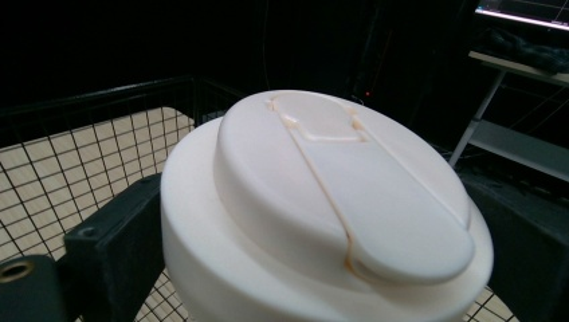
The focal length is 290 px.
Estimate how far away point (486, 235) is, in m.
0.072
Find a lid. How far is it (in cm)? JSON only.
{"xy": [342, 193], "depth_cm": 6.2}
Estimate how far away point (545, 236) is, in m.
0.063
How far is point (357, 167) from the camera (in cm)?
7.1
